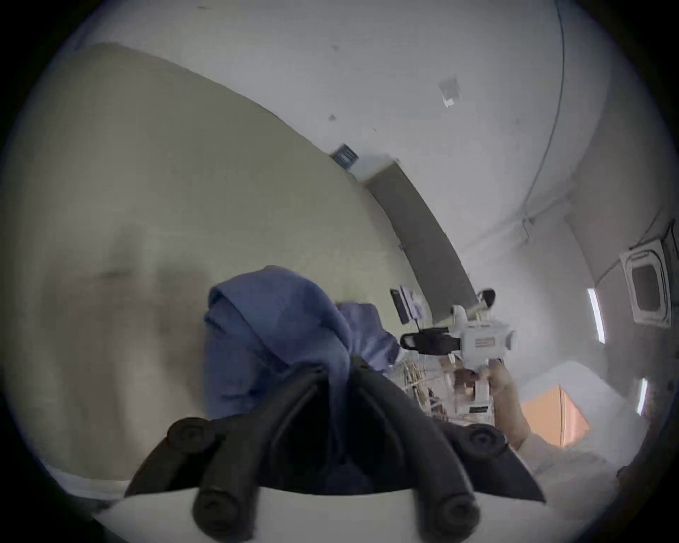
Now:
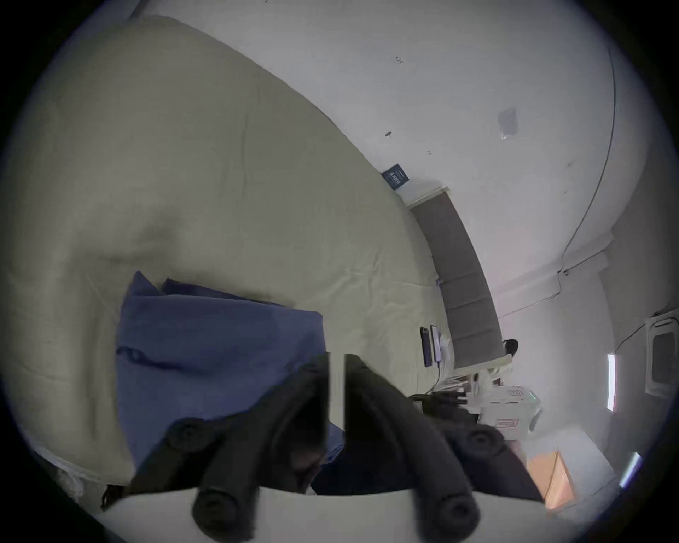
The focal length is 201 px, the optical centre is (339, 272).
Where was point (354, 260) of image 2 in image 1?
[314, 238]
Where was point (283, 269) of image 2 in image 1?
[252, 255]
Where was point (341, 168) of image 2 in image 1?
[290, 160]
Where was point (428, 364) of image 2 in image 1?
[405, 321]
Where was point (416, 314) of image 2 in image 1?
[383, 278]
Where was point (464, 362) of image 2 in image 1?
[441, 315]
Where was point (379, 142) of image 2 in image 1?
[324, 126]
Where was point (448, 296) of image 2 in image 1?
[415, 259]
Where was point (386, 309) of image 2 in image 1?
[351, 277]
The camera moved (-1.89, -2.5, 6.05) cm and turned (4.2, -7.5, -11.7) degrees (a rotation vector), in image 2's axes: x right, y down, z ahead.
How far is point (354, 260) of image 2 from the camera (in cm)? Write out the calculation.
In image 1: (314, 238)
Lens distortion: small
With the camera's turn undone = (314, 238) rotated by (-4.2, 7.5, 11.7) degrees = (346, 251)
Parallax in y = 251 - 260 = -9 px, too small to triangulate
Depth ≈ 45.7 cm
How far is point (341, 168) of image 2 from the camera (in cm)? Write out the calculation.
In image 1: (290, 160)
Lens distortion: too large to triangulate
Depth ≈ 61.3 cm
